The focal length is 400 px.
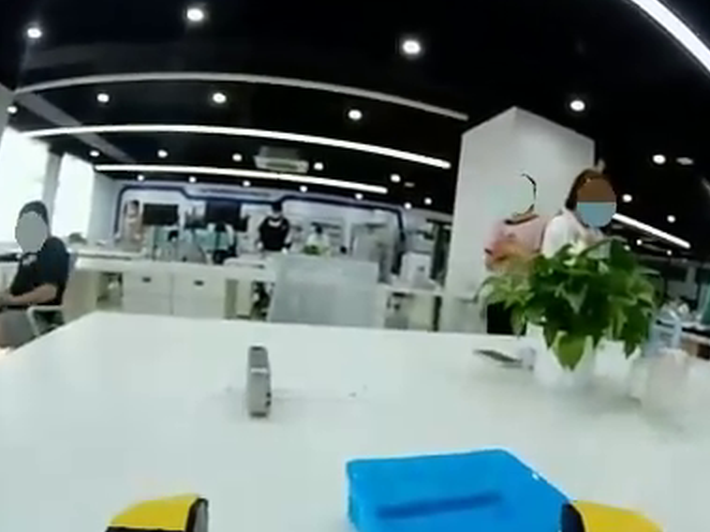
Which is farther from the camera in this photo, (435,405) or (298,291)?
(298,291)

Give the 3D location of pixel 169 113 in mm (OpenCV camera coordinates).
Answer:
(-2246, -1885, 4161)

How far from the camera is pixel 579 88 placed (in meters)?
2.548

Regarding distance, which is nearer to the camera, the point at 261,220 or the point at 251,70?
the point at 251,70

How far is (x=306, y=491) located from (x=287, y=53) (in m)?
3.294

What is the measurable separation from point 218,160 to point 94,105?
1996 millimetres

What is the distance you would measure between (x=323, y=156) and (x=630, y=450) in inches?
199.34

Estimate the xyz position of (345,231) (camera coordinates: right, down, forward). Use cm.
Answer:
(-12.3, -45.2, 515.9)

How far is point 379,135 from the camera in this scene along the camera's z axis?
4691mm

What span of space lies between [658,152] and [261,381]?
412.0cm

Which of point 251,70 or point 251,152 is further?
point 251,152

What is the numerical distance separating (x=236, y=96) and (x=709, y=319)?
4365 millimetres

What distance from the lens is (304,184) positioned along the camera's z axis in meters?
5.201

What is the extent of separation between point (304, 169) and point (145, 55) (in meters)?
2.713

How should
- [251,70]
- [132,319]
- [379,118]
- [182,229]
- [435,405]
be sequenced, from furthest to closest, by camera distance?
[182,229] > [379,118] > [251,70] > [132,319] > [435,405]

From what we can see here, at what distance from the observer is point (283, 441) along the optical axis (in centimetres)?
43.4

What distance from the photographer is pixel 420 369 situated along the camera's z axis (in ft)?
2.637

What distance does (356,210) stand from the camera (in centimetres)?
517.9

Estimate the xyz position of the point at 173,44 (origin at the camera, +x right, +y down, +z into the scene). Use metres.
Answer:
(-1.534, -1.886, 2.678)

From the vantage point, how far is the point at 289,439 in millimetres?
443

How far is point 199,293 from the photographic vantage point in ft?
8.189

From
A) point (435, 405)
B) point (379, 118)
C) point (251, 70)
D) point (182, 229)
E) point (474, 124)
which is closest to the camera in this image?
point (435, 405)

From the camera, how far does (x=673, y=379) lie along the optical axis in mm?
504
